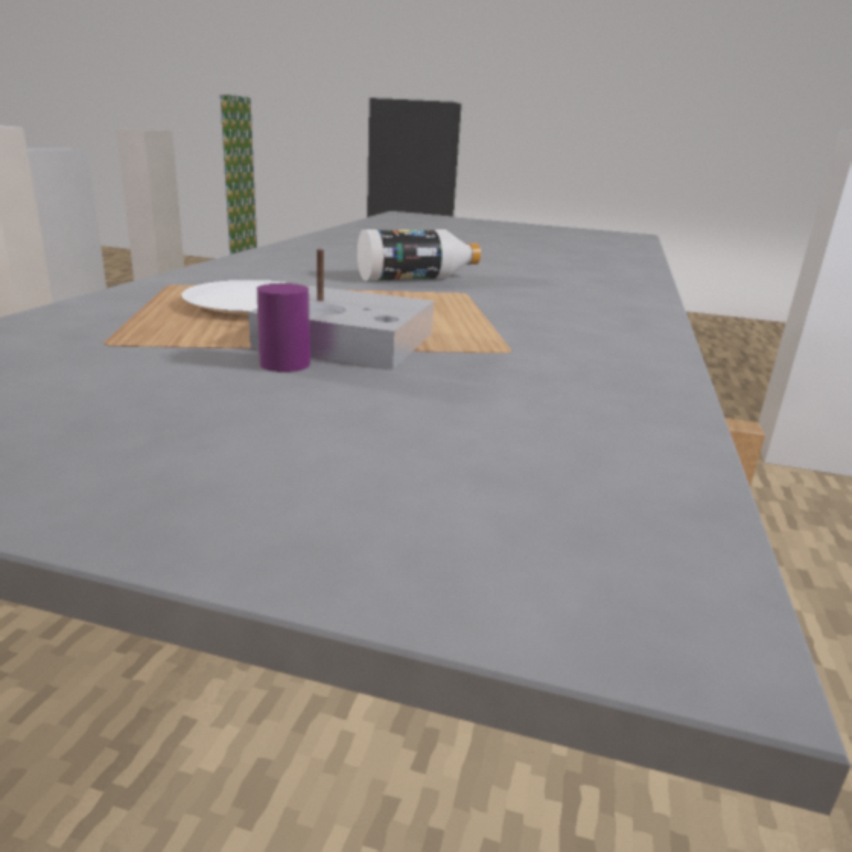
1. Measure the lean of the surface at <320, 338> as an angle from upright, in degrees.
Approximately 0 deg
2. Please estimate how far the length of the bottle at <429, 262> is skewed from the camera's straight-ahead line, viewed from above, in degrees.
Approximately 67 deg
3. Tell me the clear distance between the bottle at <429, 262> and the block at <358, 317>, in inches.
Approximately 7.5 in
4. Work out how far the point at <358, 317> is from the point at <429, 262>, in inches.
Approximately 13.4 in
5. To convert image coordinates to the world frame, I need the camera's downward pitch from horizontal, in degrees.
Approximately 24 deg
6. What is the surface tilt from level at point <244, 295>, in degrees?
Approximately 2 deg
